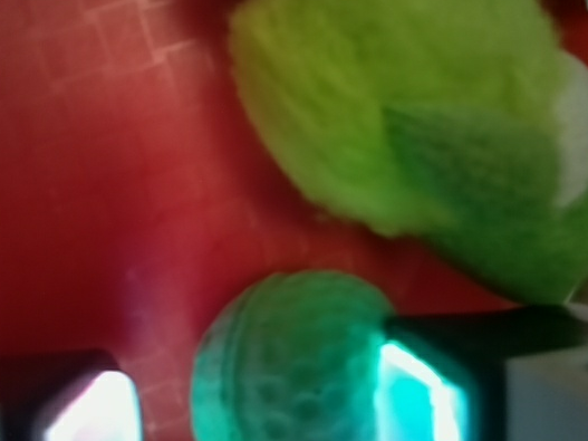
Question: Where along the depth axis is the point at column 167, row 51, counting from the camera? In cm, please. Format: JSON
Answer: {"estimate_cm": 6.2}

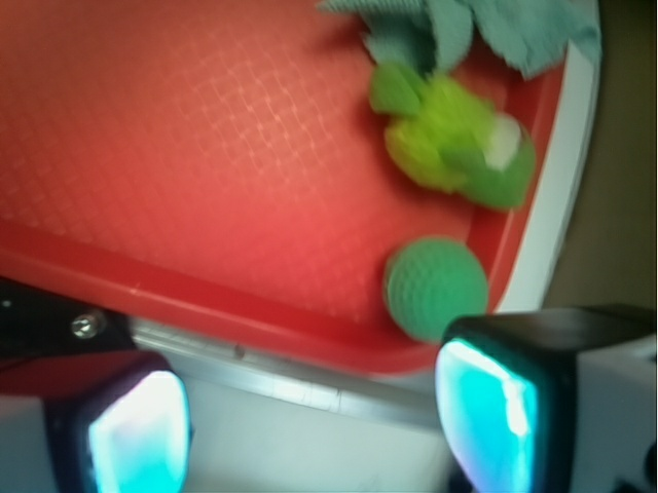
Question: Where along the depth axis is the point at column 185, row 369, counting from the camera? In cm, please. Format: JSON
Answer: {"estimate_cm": 14.4}

